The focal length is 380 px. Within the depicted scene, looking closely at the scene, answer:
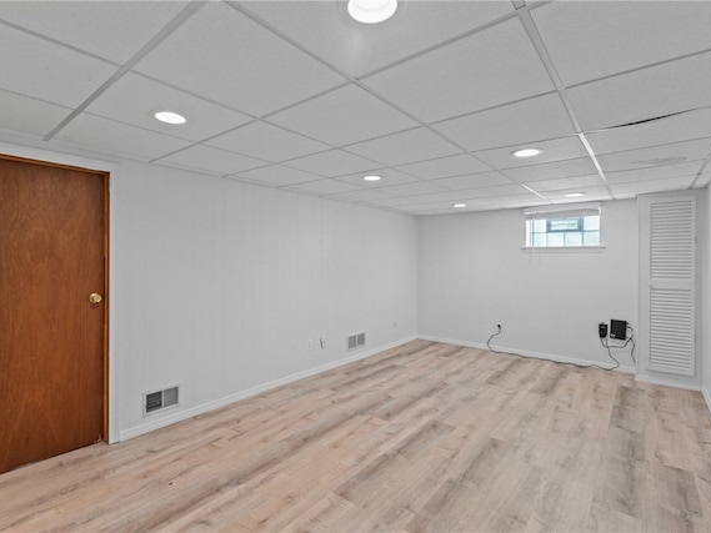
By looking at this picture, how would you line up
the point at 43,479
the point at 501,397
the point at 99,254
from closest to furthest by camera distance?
the point at 43,479, the point at 99,254, the point at 501,397

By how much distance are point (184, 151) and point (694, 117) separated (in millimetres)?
3194

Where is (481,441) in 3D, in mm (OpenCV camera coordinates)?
(1015, 1418, 3092)

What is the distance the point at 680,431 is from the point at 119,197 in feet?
16.7

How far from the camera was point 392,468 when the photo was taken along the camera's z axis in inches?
104

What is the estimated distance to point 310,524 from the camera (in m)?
2.06

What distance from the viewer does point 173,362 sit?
3272mm

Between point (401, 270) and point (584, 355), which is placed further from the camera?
point (401, 270)

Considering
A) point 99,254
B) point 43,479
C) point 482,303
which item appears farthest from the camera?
point 482,303

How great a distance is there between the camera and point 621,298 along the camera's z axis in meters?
5.10

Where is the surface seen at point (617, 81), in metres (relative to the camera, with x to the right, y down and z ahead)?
(1.15, -0.82, 1.71)

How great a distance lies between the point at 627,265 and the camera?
5.07 metres

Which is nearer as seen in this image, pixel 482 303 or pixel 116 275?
pixel 116 275

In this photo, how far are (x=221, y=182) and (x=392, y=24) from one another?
2747mm

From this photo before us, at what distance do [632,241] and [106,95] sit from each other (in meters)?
5.79

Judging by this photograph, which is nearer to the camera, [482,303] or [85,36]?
[85,36]

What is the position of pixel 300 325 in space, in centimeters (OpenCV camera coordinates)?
(-68, 72, 455)

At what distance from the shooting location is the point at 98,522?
2017 millimetres

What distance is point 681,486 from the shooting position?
2.55 m

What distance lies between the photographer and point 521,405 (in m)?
3.89

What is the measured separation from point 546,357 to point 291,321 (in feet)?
12.5

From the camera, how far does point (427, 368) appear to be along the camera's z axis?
5086mm

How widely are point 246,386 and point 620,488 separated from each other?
3181mm
